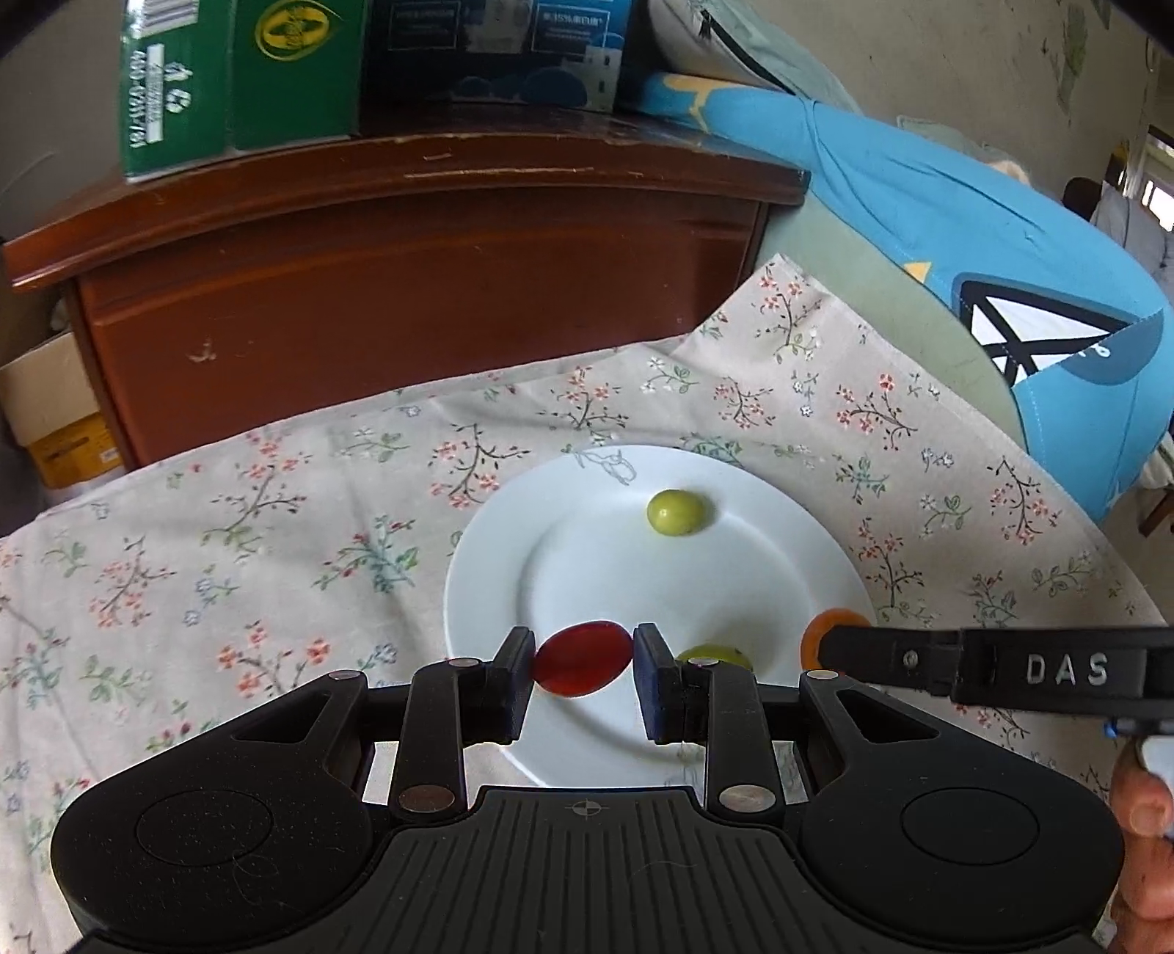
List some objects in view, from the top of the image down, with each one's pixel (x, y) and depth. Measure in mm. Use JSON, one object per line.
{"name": "brown wooden cabinet", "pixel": [223, 299], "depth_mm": 211}
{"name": "green round fruit", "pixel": [670, 512], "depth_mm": 264}
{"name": "white plate", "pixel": [569, 540], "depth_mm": 262}
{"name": "green round fruit", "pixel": [721, 653], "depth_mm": 203}

